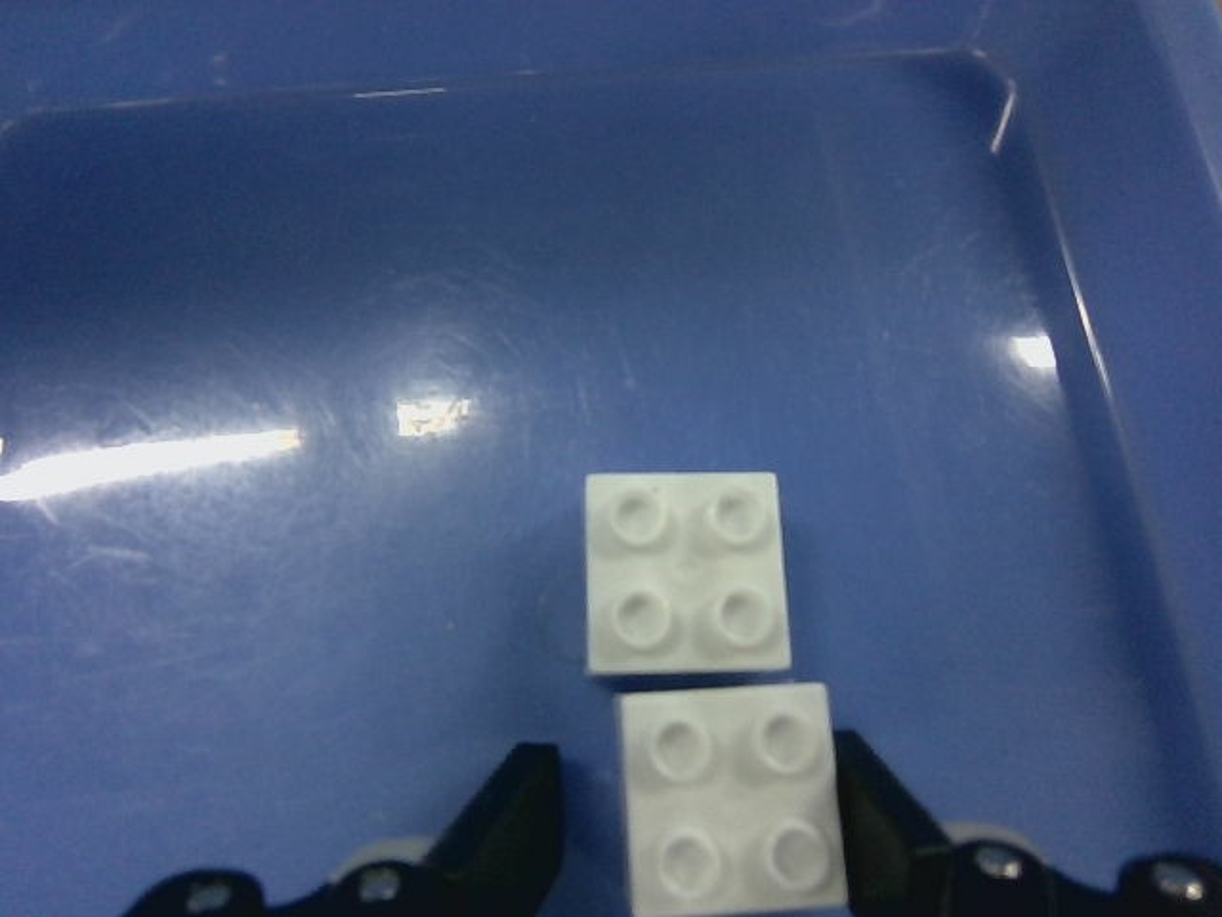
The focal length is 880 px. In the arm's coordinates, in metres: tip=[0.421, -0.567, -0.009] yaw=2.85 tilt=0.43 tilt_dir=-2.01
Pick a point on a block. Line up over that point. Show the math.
Block: at (684, 562)
Where the gripper would land: (682, 784)
Offset right in the image ≈ -0.002 m
Offset up in the image ≈ 0.035 m
Image right, in the arm's axes = (cos(yaw), sin(yaw)) = (cos(2.85), sin(2.85)) = (-0.958, 0.287)
Image up, in the arm's axes = (-sin(yaw), cos(yaw)) = (-0.287, -0.958)
Move = offset right × image right + offset up × image up = -0.002 × (-0.958, 0.287) + 0.035 × (-0.287, -0.958) = (-0.008, -0.034) m
Goal = tip + move = (0.421, -0.567) + (-0.008, -0.034) = (0.413, -0.601) m
Length of the move = √((-0.008)² + (-0.034)²) = 0.035 m
Lined up to begin with (within 0.02 m)? 0.035 ≥ 0.02, so no
